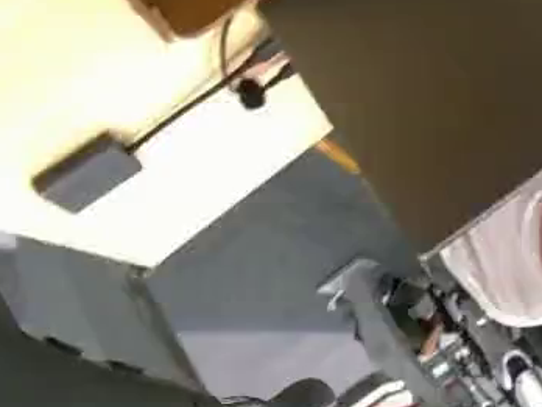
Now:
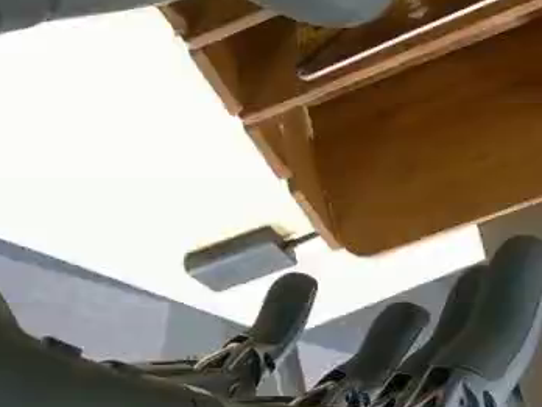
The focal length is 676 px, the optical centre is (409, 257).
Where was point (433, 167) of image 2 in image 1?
out of view
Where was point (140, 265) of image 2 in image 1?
out of view
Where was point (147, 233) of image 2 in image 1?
out of view
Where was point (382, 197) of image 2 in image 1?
out of view
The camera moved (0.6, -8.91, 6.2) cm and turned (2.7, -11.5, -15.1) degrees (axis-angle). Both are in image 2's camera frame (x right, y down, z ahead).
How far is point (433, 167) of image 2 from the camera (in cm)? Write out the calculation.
Match in image 1: out of view, so can't triangulate
Depth by eye ≈ 22.5 cm
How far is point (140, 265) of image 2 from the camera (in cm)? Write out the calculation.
Match in image 1: out of view, so can't triangulate
Depth by eye ≈ 48.7 cm
